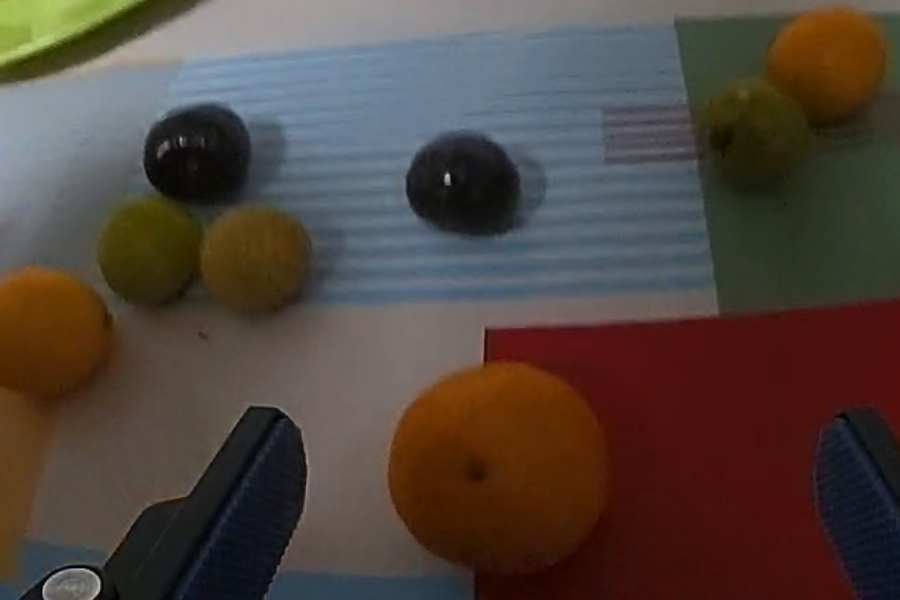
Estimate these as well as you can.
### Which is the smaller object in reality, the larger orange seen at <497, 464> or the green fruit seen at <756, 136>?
green fruit

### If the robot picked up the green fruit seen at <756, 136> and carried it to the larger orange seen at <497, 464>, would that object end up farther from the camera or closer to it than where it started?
closer

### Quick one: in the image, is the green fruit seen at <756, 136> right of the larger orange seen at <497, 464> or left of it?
right

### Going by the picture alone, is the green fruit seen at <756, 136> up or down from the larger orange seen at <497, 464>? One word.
up

